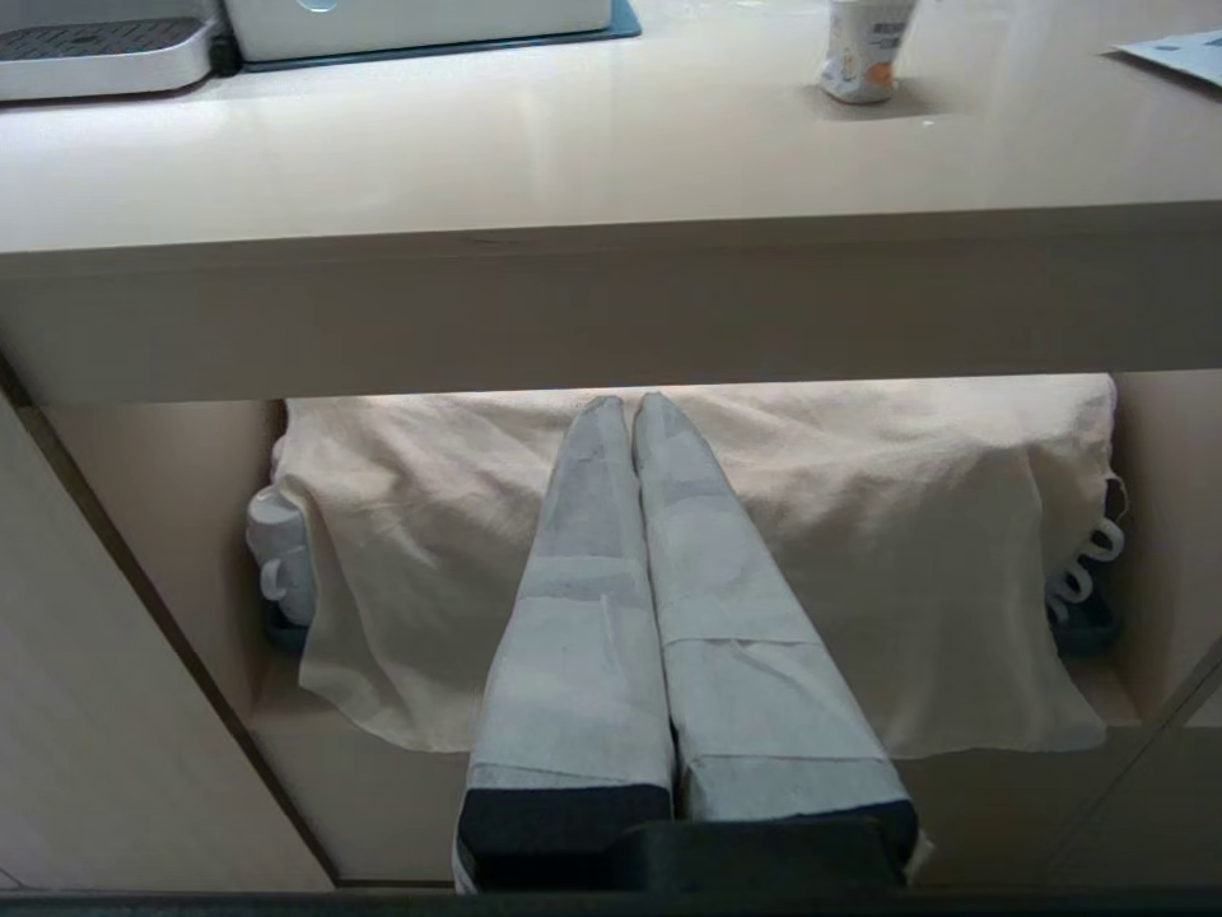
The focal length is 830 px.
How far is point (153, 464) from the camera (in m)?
0.62
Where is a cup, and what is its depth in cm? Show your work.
Position in the image: (862, 54)
Opposite edges: (826, 44), (897, 54)
Span in the image = √((897 − 826)² + (54 − 44)²) = 72 px
Real span ≈ 4.0 cm
Depth = focal length × real span / span in the image = 830 × 4.0 / 72 = 46.1 cm
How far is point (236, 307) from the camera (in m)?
0.44
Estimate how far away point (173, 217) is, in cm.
43.7
